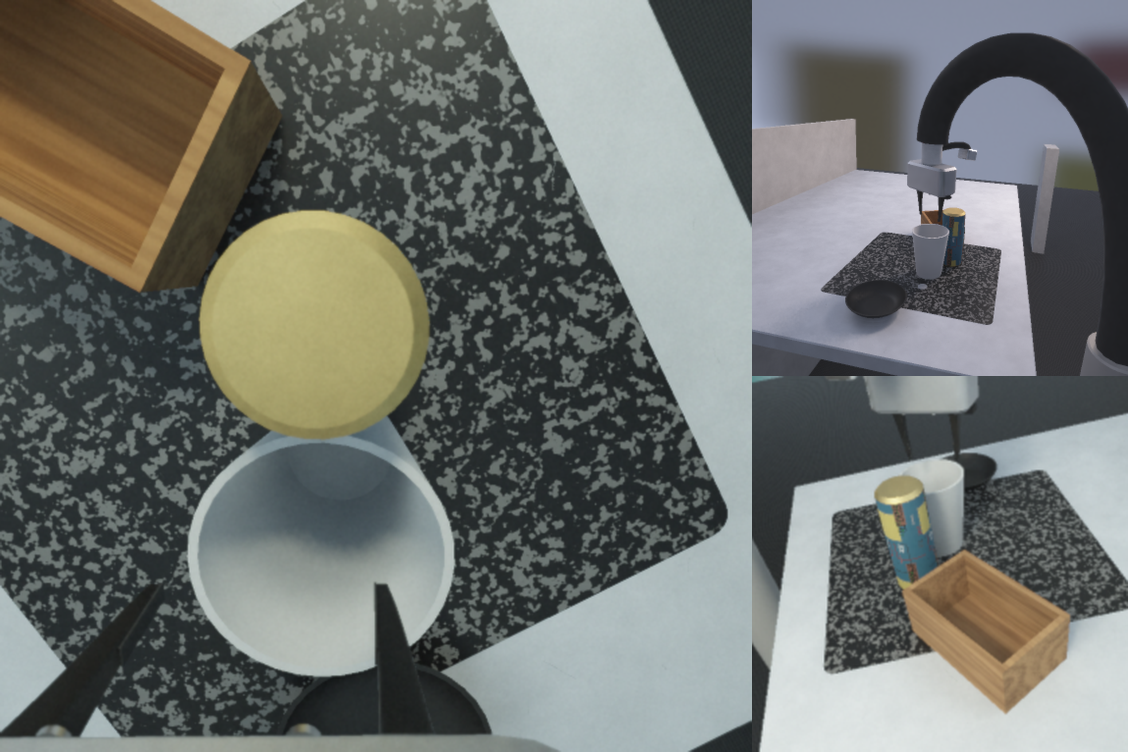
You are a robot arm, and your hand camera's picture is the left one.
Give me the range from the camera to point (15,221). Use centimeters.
About 18.2 centimeters from the camera.
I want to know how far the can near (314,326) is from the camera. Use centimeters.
Somewhere near 11.9 centimeters.
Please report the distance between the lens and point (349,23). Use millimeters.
228 millimeters, roughly.
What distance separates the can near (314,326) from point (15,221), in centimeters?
Approximately 13.3 centimeters.
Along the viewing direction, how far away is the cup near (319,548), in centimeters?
It's roughly 22.8 centimeters from the lens.
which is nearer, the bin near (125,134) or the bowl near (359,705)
the bin
